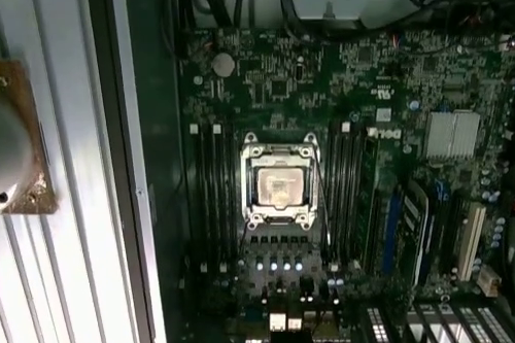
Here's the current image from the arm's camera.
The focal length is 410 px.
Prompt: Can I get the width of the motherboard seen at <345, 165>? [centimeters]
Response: 30.8 cm

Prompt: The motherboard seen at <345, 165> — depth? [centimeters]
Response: 39.0 cm

